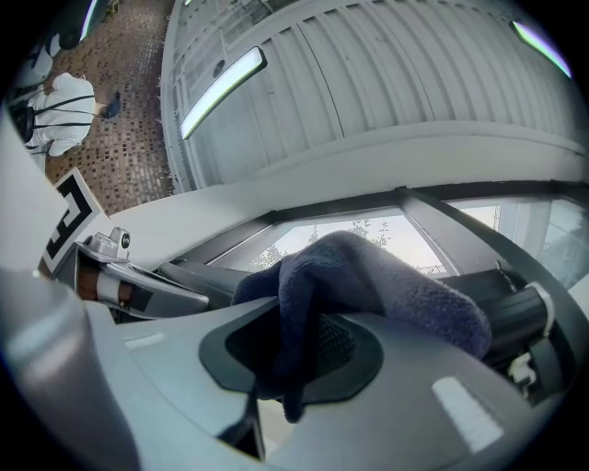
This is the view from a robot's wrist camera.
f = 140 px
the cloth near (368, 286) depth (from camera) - 8 centimetres
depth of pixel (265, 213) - 110 centimetres
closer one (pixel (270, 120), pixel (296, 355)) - pixel (296, 355)
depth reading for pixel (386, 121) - 74 centimetres
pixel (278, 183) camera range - 102 centimetres
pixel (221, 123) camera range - 132 centimetres
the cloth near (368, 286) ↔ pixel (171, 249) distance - 74 centimetres
